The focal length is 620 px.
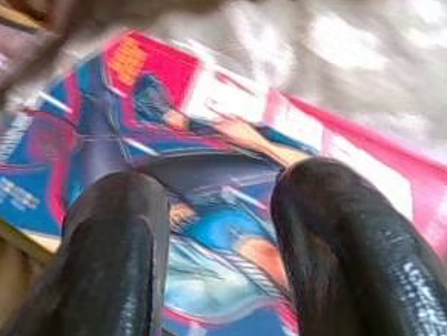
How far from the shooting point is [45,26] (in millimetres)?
353

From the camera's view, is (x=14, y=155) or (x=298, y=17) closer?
(x=14, y=155)

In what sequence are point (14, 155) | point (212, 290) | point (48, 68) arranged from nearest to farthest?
1. point (212, 290)
2. point (14, 155)
3. point (48, 68)

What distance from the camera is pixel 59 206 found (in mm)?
267

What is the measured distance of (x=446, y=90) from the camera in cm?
34.2

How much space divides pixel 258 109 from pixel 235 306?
119 mm

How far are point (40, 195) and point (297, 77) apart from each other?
0.158 meters

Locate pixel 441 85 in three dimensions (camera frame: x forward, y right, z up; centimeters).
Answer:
(34.5, 11.9, 4.5)

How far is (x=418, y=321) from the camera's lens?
63 millimetres

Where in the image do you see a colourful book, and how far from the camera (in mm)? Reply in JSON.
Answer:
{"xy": [235, 197], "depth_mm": 278}

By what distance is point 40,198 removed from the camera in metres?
0.268

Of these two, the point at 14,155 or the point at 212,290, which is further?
the point at 14,155

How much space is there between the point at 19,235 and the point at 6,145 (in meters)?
0.056

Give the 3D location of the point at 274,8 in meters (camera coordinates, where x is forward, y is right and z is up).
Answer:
(0.392, 0.030, 0.097)

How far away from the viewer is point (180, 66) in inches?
13.50

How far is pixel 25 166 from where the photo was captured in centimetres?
28.2

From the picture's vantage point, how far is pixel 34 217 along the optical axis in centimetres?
25.9

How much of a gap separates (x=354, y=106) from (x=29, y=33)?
0.595 feet
